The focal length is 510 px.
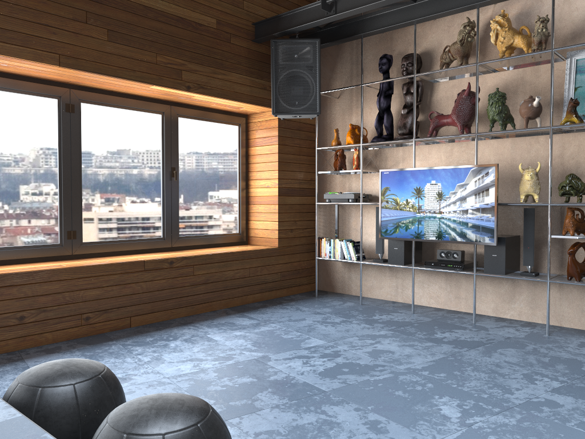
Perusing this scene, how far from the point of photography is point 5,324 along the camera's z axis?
132 inches

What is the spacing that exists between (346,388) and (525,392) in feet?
3.09

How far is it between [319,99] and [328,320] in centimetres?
200

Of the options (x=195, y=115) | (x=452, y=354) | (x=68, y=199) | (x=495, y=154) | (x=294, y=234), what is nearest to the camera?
(x=452, y=354)

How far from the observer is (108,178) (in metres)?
4.37

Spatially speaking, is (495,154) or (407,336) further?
(495,154)

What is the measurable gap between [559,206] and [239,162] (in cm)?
310

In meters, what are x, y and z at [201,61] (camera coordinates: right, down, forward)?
(-0.80, -1.39, 4.50)

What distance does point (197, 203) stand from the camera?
16.7 feet

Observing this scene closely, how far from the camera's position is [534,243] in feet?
13.1

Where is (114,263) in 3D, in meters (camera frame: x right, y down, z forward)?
(-1.38, 0.35, 3.93)

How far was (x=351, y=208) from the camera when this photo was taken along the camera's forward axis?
5.45 meters

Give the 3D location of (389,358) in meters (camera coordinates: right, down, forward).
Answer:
(0.62, 0.90, 3.26)

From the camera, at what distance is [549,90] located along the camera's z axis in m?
4.11

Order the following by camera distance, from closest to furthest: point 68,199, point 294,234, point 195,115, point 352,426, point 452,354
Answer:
point 352,426, point 452,354, point 68,199, point 195,115, point 294,234

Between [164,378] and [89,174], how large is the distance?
2.11m

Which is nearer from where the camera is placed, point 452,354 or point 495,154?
point 452,354

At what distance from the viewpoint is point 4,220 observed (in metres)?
3.77

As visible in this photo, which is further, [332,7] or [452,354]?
[332,7]

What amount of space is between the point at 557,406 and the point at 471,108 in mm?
2544

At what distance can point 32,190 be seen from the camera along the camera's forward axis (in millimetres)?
3916

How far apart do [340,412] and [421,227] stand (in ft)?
7.55

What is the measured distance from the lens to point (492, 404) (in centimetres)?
251
